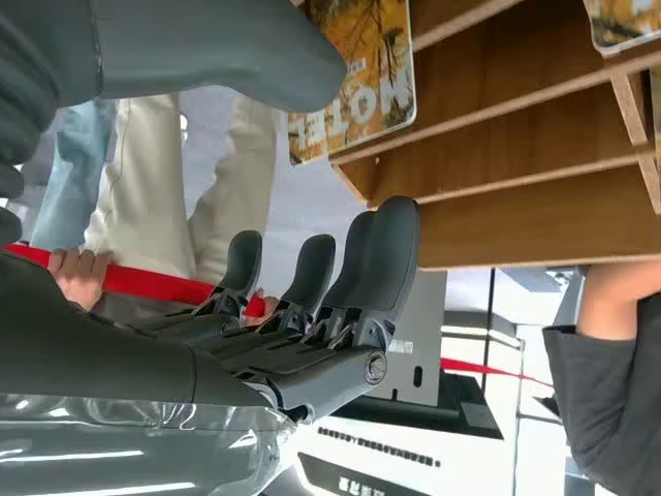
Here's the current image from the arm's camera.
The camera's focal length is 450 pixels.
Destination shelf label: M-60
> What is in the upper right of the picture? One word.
Shelf
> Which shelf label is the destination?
The destination shelf label is M-60.
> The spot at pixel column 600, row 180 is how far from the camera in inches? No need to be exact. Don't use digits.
five inches
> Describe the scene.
A dark grey robotic hand reaches across the view near a brown wooden shelf unit with printed signs or cards. People stand in the background, and a red strap or band runs behind the hand. The view appears rotated on its side.
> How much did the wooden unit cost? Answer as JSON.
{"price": null, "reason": "can't tell from the photo"}
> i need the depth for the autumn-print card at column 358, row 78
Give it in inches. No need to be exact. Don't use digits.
four inches
